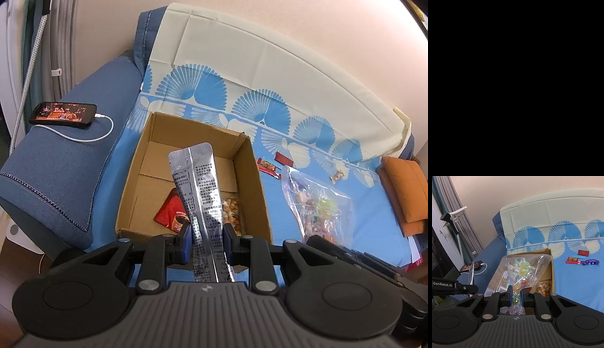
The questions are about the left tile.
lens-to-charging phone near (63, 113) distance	33.3cm
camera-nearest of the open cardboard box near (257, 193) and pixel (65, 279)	Pixel (65, 279)
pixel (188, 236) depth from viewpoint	12.0cm
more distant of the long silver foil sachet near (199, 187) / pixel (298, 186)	Pixel (298, 186)
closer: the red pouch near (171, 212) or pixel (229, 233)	Pixel (229, 233)
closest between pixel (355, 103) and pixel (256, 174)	Pixel (256, 174)
